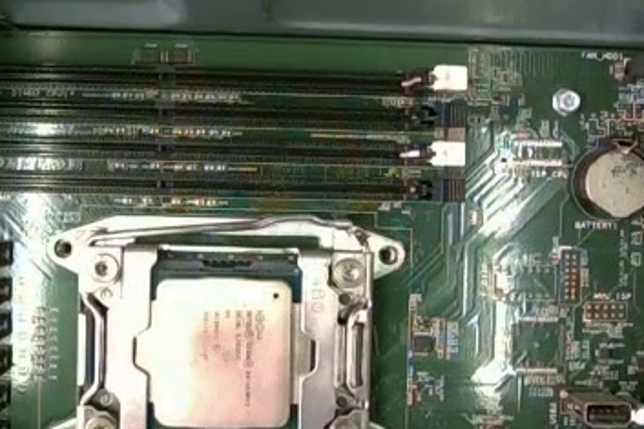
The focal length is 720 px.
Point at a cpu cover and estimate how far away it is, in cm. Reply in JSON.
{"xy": [345, 333], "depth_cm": 20.5}
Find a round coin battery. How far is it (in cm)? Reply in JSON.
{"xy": [613, 179], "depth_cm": 20.8}
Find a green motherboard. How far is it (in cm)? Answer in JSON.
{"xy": [537, 292], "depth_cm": 21.4}
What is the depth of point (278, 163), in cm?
20.9
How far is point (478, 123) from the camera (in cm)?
21.3
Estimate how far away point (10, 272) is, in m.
0.208
